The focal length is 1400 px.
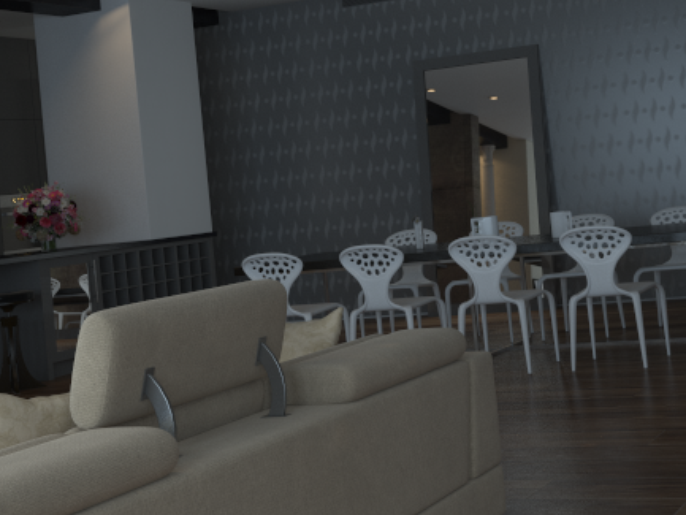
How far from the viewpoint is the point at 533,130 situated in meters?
12.1

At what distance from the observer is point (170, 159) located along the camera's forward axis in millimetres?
12203

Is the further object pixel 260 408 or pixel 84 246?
pixel 84 246

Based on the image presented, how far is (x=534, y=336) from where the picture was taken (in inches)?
397

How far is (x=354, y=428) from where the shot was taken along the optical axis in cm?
379

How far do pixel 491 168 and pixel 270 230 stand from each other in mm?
2384

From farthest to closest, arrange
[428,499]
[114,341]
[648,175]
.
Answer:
[648,175], [428,499], [114,341]

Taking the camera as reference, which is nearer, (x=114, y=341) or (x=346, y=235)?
(x=114, y=341)

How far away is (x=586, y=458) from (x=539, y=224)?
6505mm

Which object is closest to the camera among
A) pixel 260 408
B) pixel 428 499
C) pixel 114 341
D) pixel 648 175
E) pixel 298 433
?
pixel 114 341

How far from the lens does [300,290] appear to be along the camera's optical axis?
13.4 meters

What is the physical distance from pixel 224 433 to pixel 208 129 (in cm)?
1030

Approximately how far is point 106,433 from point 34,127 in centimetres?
1150

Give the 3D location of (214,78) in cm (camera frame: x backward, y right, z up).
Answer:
(-1361, -123, 173)

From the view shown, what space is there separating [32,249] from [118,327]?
1113 cm

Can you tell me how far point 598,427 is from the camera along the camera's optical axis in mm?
6309

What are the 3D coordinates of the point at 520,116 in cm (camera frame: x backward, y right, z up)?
(-1213, 154, 123)

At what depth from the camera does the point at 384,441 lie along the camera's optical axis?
394cm

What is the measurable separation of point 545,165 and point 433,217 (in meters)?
1.16

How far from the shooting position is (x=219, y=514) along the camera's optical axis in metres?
3.21

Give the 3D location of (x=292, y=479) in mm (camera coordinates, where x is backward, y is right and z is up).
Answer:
(-3490, -118, -534)

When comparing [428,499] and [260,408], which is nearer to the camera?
[260,408]

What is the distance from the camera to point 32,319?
10782 mm
